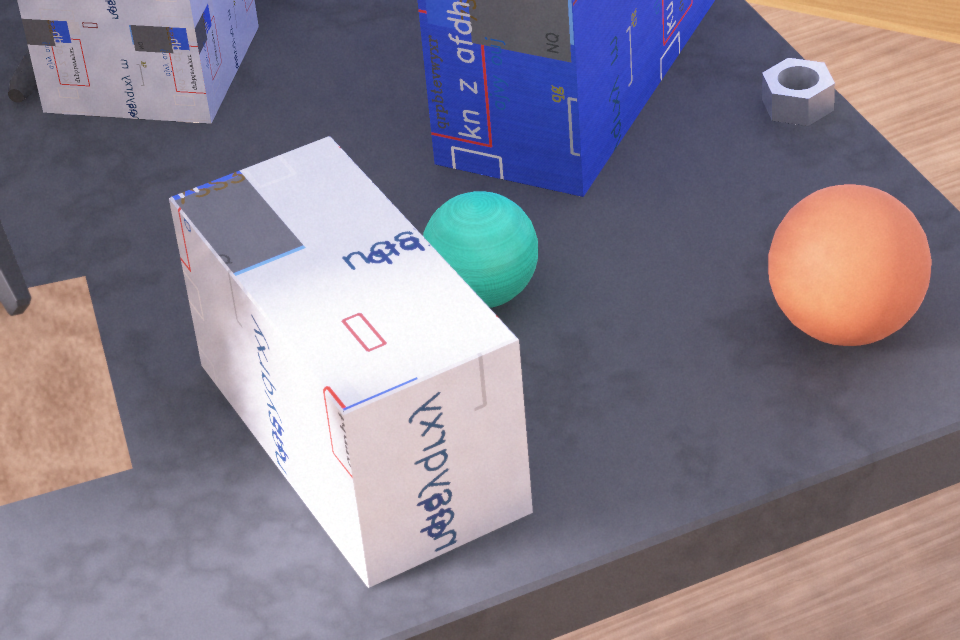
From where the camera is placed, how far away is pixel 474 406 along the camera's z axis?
2.489 feet

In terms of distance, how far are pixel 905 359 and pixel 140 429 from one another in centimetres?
27.1

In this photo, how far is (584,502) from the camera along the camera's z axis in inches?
31.68

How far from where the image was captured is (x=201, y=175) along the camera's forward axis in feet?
3.150

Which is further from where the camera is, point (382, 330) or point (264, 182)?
point (264, 182)

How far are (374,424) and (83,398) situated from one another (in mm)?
117

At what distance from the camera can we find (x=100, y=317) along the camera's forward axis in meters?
0.897

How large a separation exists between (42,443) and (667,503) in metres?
0.243

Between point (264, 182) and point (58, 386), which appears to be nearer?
point (58, 386)

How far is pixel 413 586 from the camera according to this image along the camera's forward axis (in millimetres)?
781

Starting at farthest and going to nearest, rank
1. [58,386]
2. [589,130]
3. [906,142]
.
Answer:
[906,142]
[589,130]
[58,386]

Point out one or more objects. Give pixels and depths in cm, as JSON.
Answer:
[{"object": "box", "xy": [356, 358], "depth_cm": 74.9}]

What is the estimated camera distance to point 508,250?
0.858 m

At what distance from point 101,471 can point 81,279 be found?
53 millimetres

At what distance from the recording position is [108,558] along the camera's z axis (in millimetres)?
801

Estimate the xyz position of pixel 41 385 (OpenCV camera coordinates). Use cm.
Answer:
(-11.7, 1.8, 64.3)

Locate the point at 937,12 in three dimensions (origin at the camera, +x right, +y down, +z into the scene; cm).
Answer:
(49.4, -33.2, 259.5)

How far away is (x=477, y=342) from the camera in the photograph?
0.751m
